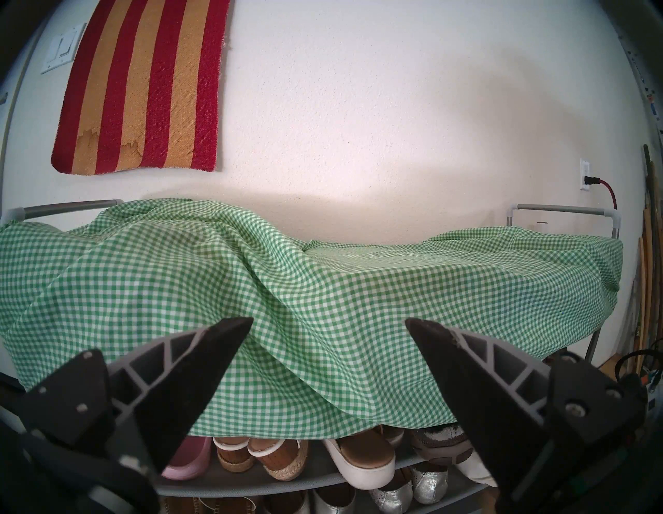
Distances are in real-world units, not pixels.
As the crow flies, the point at [247, 125] to the point at [311, 68] is 17.7 cm.
From where the picture was taken, the point at [247, 125] is about 46.8 cm away.
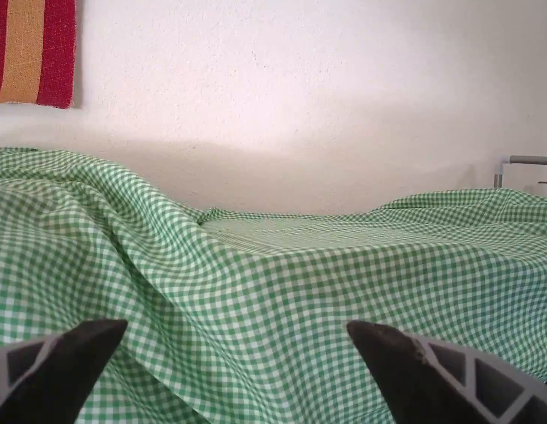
As the crow flies, the point at [272, 113] to the point at [143, 348] is 41.4 cm.
From where the picture was taken, the point at [357, 272] is about 21.0 cm away.
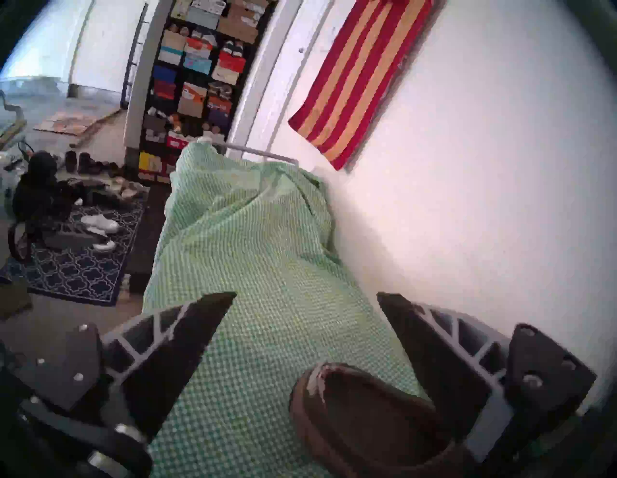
As the crow flies, the point at [287, 452] to the point at [157, 126] is 231.1 cm.
From where the picture was taken, the point at [160, 369] is about 6.0 cm away.
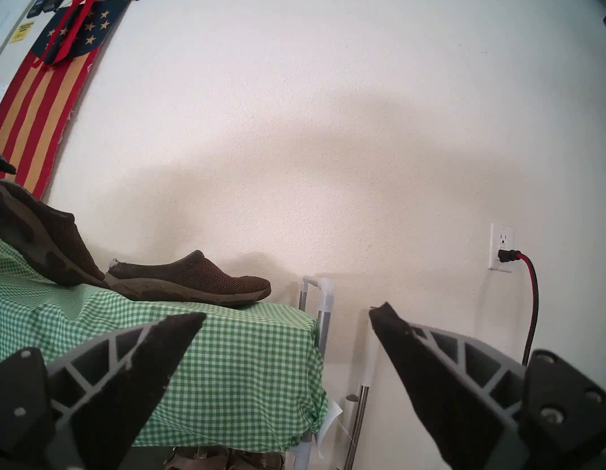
As the crow flies, the point at [381, 284] to the point at [499, 346] is 33.4 cm.
From where the picture was taken, the point at [283, 388] is about 24.4 cm away.
